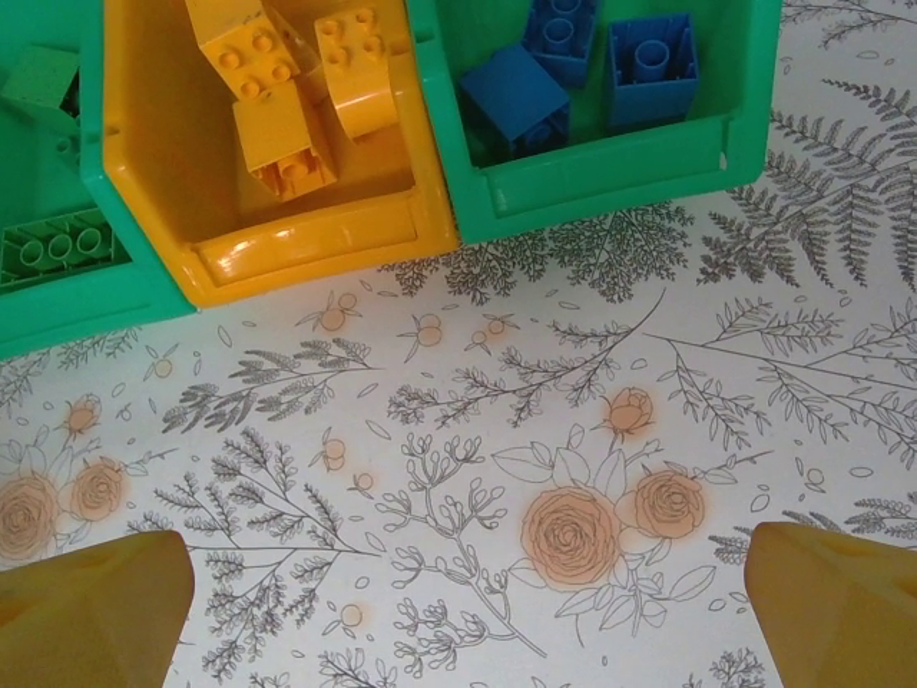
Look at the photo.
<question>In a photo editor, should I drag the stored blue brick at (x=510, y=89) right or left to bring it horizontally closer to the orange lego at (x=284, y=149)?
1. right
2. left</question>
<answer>2</answer>
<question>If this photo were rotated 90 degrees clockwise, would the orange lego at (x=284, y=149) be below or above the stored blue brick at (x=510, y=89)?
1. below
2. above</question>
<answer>2</answer>
